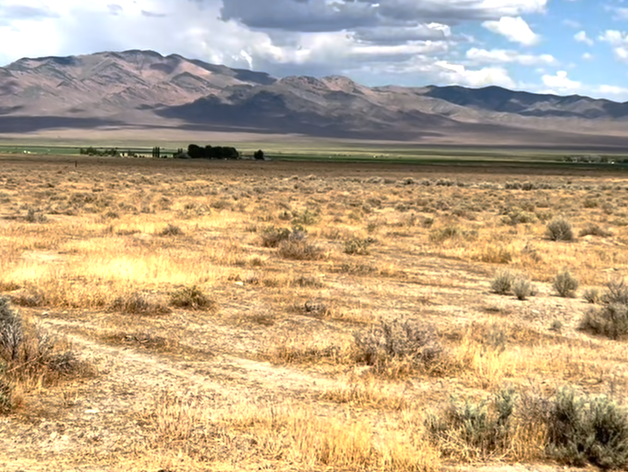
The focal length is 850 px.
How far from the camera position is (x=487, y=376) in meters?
10.9

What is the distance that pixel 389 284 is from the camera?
719 inches

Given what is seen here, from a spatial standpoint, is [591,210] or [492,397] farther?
[591,210]

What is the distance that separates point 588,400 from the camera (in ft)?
27.9

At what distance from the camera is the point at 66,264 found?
59.9 feet

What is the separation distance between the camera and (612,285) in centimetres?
1575

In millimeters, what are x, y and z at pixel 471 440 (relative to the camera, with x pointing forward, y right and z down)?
(8184, 1458, 1907)

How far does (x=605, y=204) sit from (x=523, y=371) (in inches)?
1420

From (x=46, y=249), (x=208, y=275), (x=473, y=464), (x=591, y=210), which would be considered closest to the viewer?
(x=473, y=464)

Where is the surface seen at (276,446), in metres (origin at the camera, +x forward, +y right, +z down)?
(7.89, -0.35, 1.93)

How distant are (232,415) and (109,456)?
61.5 inches

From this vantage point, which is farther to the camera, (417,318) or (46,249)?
(46,249)

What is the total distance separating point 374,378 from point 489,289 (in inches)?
321

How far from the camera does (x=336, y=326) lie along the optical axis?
13.9 metres

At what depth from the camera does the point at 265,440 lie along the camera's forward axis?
8050 mm

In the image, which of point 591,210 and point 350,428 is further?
point 591,210

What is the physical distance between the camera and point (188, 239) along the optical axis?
980 inches

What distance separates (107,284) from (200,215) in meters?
17.2

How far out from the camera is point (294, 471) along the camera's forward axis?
736cm

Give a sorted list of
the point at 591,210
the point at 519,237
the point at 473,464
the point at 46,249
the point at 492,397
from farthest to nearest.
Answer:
1. the point at 591,210
2. the point at 519,237
3. the point at 46,249
4. the point at 492,397
5. the point at 473,464

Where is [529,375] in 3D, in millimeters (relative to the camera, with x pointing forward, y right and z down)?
(11072, 2695, 1749)

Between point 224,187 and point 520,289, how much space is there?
38.6 m

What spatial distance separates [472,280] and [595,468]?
11554mm
